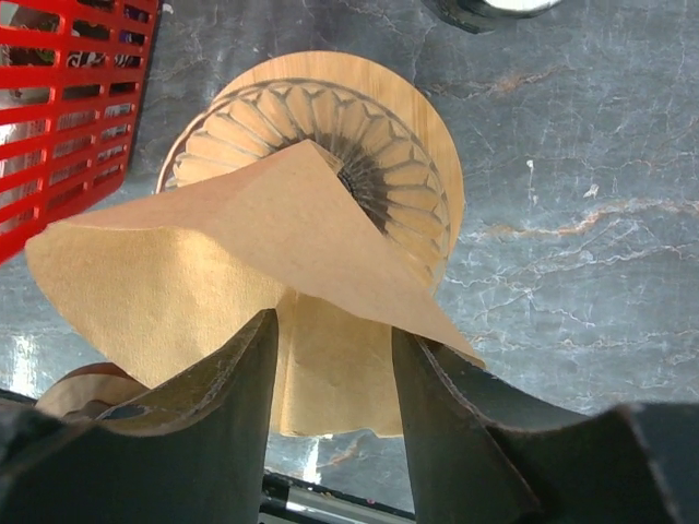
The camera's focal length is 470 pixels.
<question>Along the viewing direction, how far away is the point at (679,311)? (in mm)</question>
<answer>353mm</answer>
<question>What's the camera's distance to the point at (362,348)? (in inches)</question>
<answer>6.1in</answer>
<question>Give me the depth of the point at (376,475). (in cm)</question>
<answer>42.2cm</answer>
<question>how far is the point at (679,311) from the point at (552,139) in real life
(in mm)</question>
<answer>166mm</answer>
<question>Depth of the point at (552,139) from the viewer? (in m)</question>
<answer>0.320m</answer>
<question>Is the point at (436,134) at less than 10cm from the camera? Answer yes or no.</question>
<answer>no</answer>
